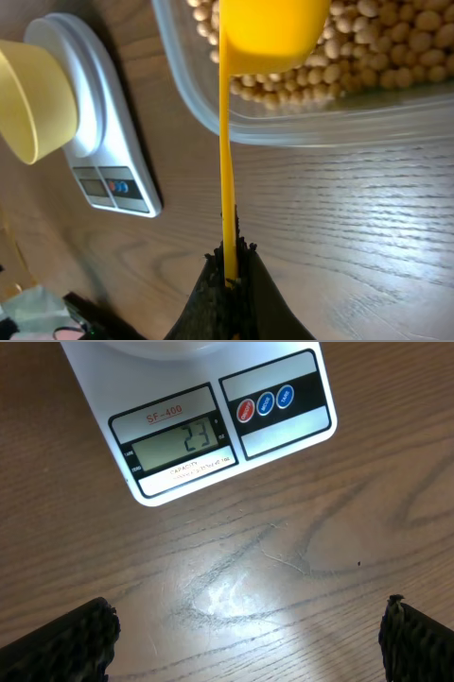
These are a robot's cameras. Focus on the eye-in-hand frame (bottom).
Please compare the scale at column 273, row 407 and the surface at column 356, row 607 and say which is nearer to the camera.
scale at column 273, row 407
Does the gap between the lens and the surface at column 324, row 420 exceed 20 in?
no
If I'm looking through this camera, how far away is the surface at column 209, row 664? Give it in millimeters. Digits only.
246
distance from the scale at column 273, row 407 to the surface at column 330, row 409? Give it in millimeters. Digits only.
43
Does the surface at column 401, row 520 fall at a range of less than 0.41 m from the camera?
yes
